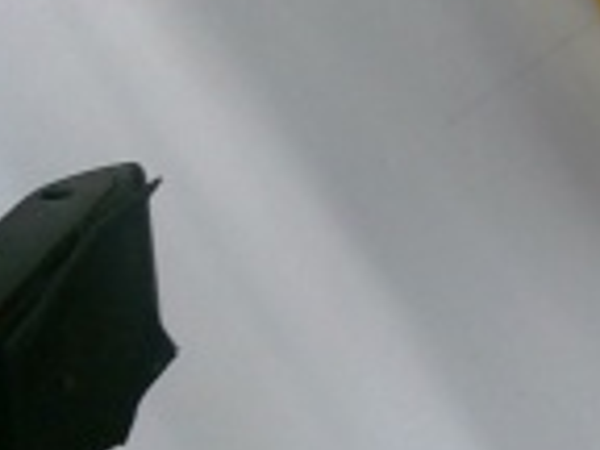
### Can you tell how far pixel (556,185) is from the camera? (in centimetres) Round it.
38 centimetres

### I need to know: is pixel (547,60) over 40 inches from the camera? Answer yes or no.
no

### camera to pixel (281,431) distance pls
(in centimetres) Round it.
39 centimetres

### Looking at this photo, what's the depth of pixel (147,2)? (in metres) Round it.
0.39 metres

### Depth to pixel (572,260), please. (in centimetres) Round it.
38 centimetres

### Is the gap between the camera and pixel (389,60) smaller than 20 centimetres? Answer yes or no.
no

